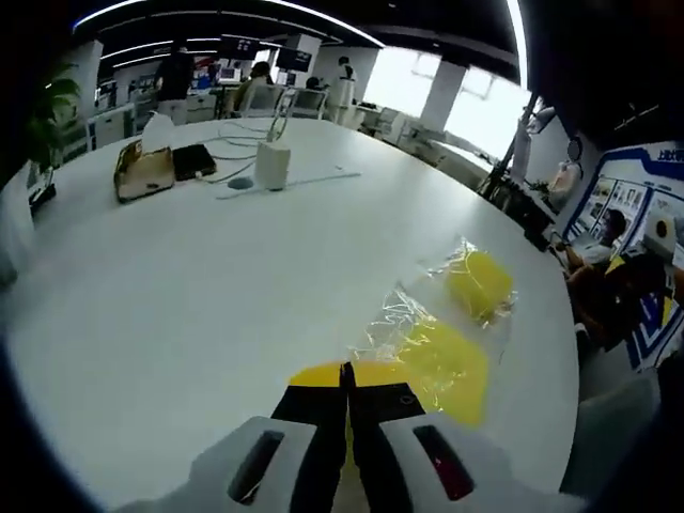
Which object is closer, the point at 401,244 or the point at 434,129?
the point at 401,244

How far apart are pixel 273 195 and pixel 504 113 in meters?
4.902

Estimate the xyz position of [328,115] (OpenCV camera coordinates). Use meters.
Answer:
(-0.278, -2.185, 3.026)

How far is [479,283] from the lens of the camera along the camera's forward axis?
207 millimetres

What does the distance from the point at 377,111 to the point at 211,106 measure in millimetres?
3318

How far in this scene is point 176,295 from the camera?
147mm

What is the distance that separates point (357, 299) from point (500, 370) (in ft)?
0.561

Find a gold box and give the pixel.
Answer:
[142, 174]

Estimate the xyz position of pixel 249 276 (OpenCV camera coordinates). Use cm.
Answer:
(-8.6, 1.7, 18.7)

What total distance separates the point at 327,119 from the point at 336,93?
0.452 meters

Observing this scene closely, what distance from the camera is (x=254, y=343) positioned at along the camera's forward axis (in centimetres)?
14.3

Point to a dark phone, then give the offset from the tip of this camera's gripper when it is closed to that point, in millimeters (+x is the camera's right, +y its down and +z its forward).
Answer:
(195,160), offset (-266, -220, 184)

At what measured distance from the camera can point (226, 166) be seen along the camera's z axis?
339 millimetres

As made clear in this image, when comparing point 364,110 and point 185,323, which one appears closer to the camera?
point 185,323

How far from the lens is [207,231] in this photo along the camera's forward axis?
0.212 meters

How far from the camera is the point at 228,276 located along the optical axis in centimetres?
17.9

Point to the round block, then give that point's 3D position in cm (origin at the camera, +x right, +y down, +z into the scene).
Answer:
(478, 284), at (13.8, 3.0, 20.7)

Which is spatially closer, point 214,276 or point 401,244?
point 214,276

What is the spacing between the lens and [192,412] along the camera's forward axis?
3.57 inches

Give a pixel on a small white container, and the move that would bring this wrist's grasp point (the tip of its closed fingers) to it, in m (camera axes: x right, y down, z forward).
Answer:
(271,166), offset (-0.101, -0.176, 0.161)

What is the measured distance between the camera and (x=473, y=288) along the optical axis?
21.0 cm

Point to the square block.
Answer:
[442,366]
